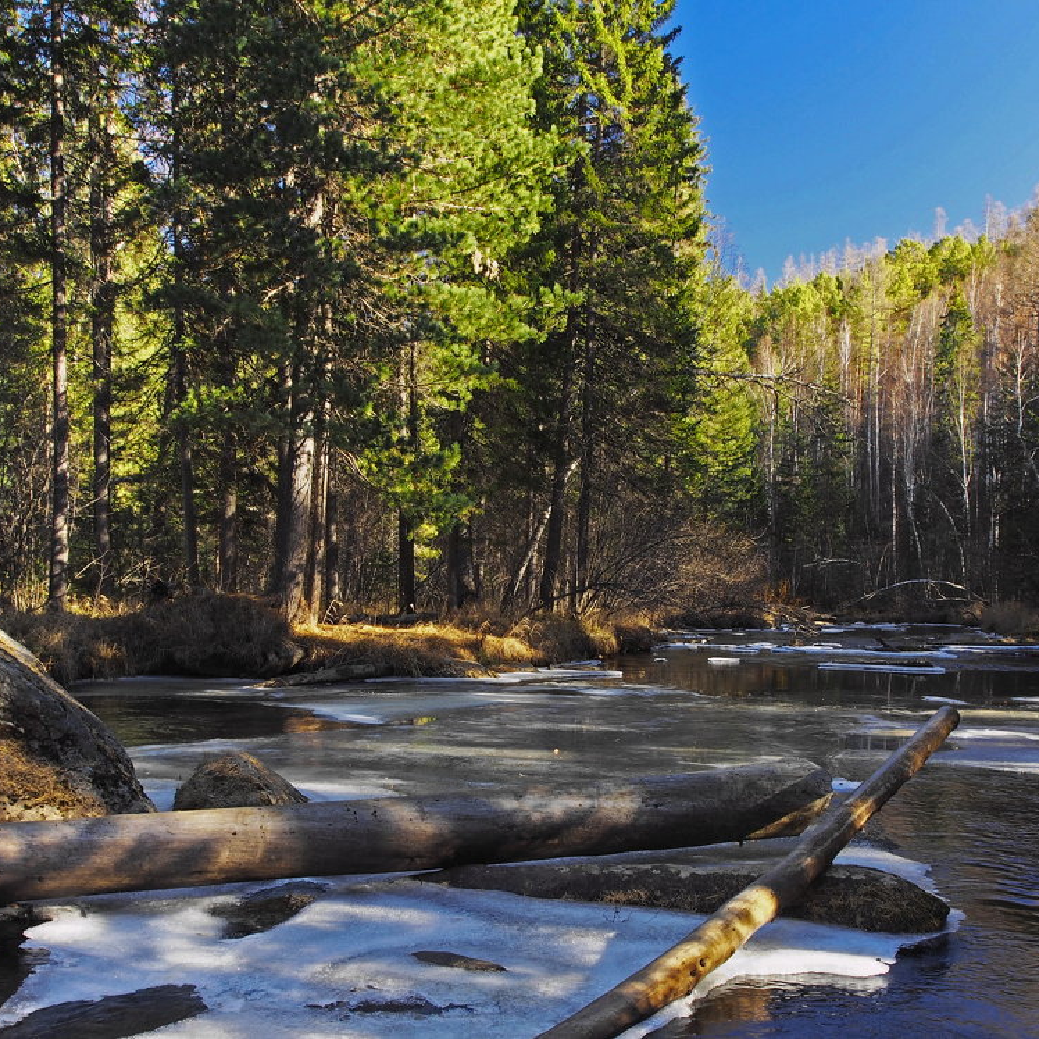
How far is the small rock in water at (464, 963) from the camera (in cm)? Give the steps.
Endpoints: (412, 954), (505, 968)
True size ≈ 37.6 cm
Size in the image = sqrt((505 - 412)^2 + (968 - 954)^2) = 94 px
Focal length ≈ 1000 px
Distance = focal length * true size / size in the image = 1000 * 37.6 / 94 = 400.0 cm
